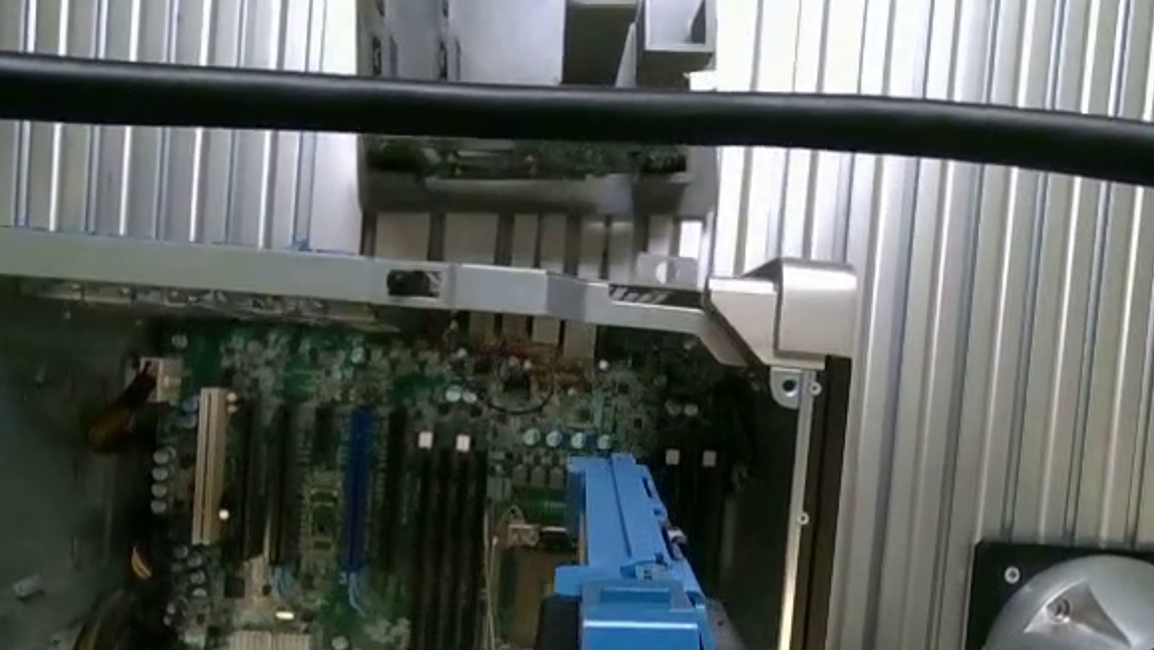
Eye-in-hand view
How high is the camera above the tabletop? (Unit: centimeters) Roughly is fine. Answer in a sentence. It's 46 cm up.
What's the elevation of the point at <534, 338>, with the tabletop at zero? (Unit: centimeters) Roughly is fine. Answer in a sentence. It's 4 cm up.
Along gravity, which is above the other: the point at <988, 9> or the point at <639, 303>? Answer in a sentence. It's the point at <639, 303>.
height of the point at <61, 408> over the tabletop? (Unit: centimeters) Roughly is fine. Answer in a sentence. It's 9 cm up.
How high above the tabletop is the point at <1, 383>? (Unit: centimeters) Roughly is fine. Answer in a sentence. It's 13 cm up.
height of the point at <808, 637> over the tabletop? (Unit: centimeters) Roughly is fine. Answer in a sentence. Its height is 17 cm.
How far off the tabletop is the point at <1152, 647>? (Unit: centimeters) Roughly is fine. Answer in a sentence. It's 8 cm up.
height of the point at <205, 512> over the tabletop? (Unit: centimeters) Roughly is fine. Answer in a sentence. Its height is 2 cm.
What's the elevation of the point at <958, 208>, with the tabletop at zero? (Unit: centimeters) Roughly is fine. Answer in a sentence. It's 0 cm up.
